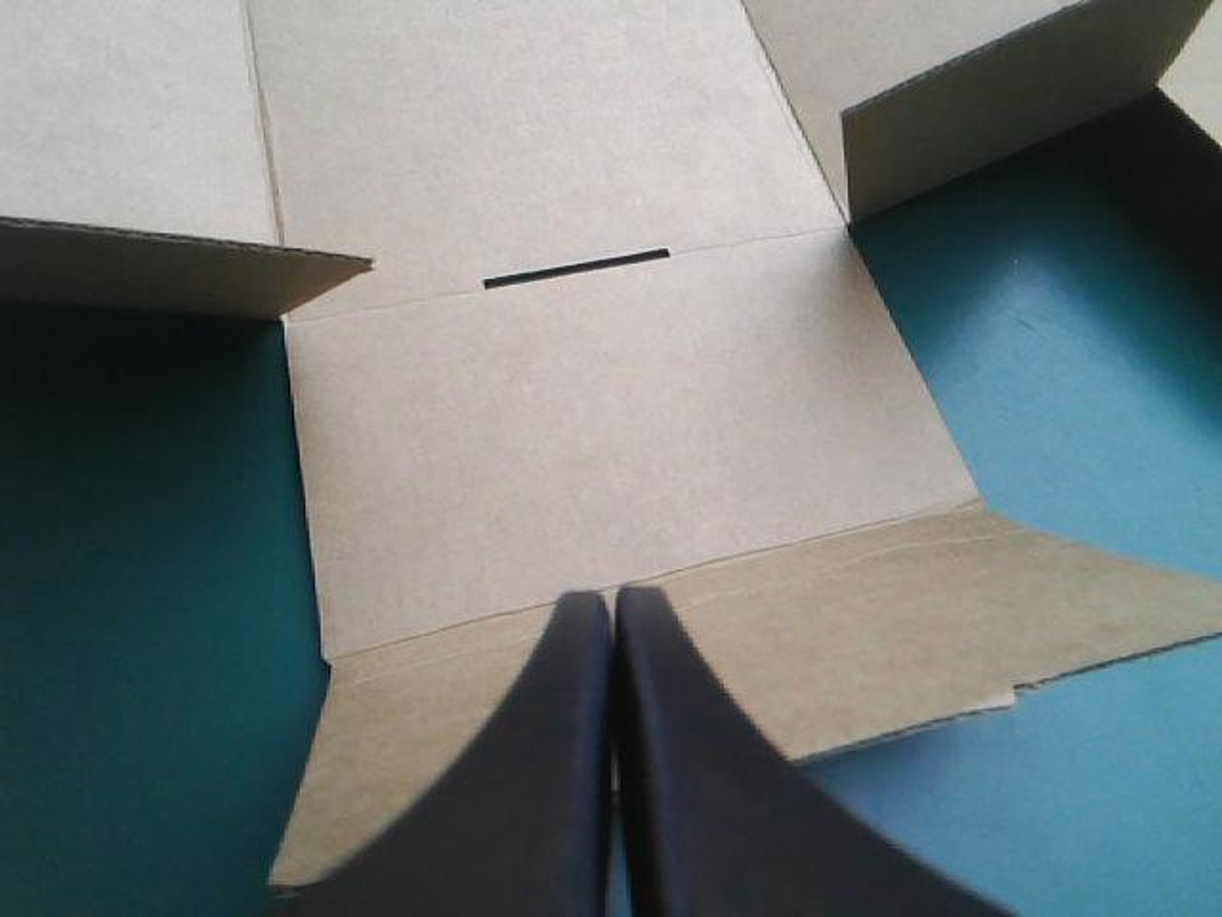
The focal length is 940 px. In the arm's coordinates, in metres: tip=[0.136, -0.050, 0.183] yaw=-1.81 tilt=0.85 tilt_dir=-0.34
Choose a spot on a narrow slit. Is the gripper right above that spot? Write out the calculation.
Narrow slit: at (655, 253)
Going straight down, the gripper lands at: (559, 778)
Offset right in the image ≈ 0.031 m
Offset up in the image ≈ 0.155 m
Image right, in the arm's axes = (cos(yaw), sin(yaw)) = (cos(-1.81), sin(-1.81)) = (-0.237, -0.972)
Image up, in the arm's axes = (-sin(yaw), cos(yaw)) = (0.972, -0.237)
Move = offset right × image right + offset up × image up = 0.031 × (-0.237, -0.972) + 0.155 × (0.972, -0.237) = (0.143, -0.067) m
Target = tip + move = (0.136, -0.050) + (0.143, -0.067) = (0.279, -0.117) m
Distance to move = √(0.143² + (-0.067)²) = 0.158 m
Lined up (within 0.02 m)? 0.158 ≥ 0.02, so no
